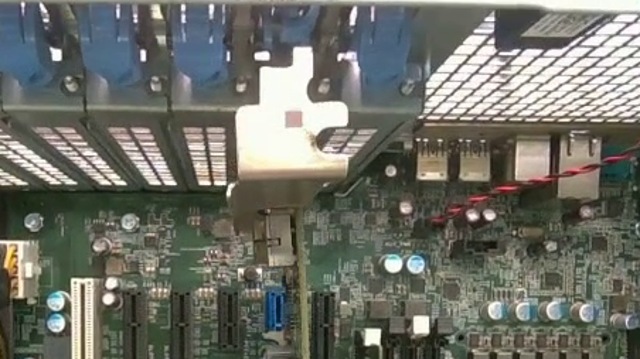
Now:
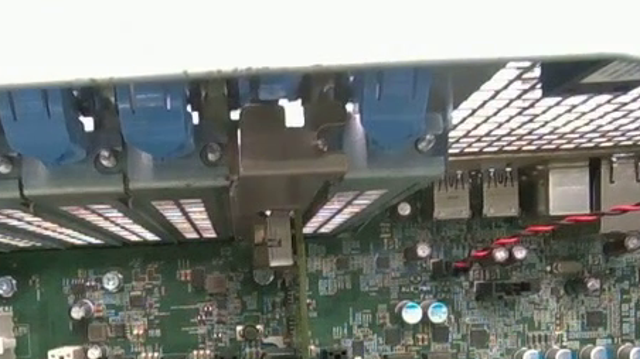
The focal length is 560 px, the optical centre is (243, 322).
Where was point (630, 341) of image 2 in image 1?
[581, 300]
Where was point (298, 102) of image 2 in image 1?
[309, 50]
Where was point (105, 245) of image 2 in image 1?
[125, 188]
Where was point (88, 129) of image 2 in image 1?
[142, 59]
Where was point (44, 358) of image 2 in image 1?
[66, 286]
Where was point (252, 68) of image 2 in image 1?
[284, 0]
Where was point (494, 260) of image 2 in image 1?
[467, 220]
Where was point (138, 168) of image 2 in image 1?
[179, 92]
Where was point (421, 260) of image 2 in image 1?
[403, 218]
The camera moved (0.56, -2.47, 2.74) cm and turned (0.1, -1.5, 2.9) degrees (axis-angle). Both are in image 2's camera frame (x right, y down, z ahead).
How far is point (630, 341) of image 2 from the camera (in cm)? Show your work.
Match in image 1: (581, 300)
Lens distortion: small
With the camera's turn undone = (581, 300) rotated by (-0.1, 1.5, -2.9) degrees = (600, 283)
Disparity in y = 283 - 341 = -58 px
Pixels from centre = 283 - 322 = -39 px
Depth = (focal length * move down - pixels from centre * move ahead) / disparity = (560 * (-2.47) - (-39) * 2.74) / (-58) = (-1383.2 - (-106.86)) / (-58) = -1276.34 / (-58) = 22.0 cm
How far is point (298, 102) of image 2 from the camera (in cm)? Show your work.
Match in image 1: (309, 50)
Lens distortion: small
With the camera's turn undone = (309, 50) rotated by (-0.1, 1.5, -2.9) degrees = (310, 47)
Disparity in y = 47 - 102 = -55 px
Pixels from centre = 47 - 322 = -275 px
Depth = (focal length * move down - pixels from centre * move ahead) / disparity = (560 * (-2.47) - (-275) * 2.74) / (-55) = (-1383.2 - (-753.5)) / (-55) = -629.7 / (-55) = 11.4 cm
